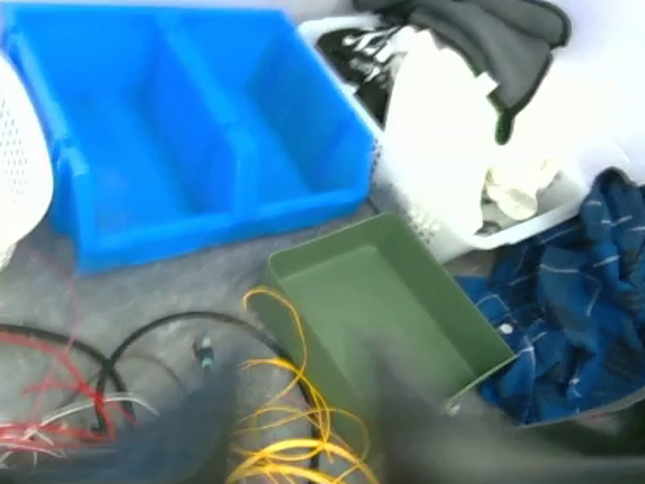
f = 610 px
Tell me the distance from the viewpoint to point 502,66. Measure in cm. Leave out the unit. 68.5
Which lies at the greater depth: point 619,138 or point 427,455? point 619,138
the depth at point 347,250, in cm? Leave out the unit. 66.1
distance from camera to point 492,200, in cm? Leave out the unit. 72.9
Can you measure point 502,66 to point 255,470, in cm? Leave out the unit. 49.8
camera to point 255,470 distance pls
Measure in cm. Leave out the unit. 47.1
